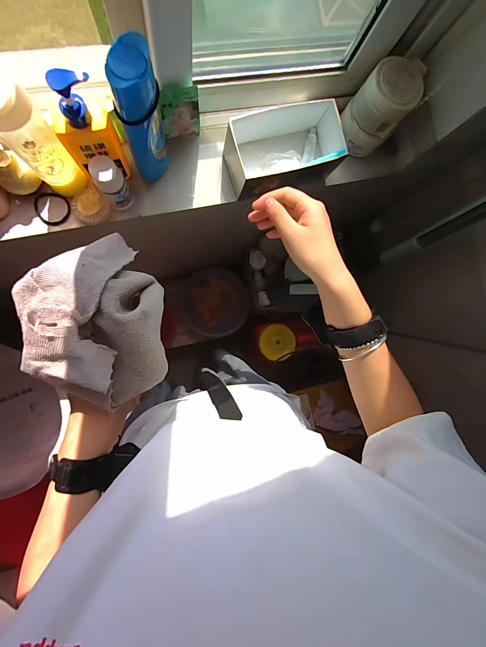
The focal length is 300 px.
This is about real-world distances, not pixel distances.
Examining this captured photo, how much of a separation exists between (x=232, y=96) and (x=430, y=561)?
65.4 cm

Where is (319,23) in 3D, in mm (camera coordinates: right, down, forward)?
(141, -553, 545)

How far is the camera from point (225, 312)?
3.800ft

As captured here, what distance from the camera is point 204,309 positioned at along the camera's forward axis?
1142 mm

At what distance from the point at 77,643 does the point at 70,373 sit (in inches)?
7.92

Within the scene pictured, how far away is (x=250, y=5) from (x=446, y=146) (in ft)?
1.589

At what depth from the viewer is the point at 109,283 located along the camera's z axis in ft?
0.996

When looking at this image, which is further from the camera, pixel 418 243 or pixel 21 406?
pixel 21 406

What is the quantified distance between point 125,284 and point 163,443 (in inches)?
6.82

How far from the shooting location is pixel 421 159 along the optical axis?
28.10 inches

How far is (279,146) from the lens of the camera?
539 millimetres

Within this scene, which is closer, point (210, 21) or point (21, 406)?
point (210, 21)

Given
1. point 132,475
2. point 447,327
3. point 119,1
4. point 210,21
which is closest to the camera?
point 132,475

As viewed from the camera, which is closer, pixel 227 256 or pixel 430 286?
pixel 430 286

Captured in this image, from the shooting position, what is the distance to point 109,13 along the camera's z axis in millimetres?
323

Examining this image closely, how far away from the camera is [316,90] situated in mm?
531

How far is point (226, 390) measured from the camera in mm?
480

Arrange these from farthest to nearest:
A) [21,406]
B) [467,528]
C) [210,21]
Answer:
[21,406], [210,21], [467,528]

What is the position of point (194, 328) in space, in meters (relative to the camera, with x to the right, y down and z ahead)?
(-0.188, 0.021, 1.151)

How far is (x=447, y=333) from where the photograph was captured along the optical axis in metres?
0.729

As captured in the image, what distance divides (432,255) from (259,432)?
0.628 metres

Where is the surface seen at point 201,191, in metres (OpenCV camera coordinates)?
(-0.074, -0.238, 0.536)

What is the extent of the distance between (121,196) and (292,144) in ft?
1.044
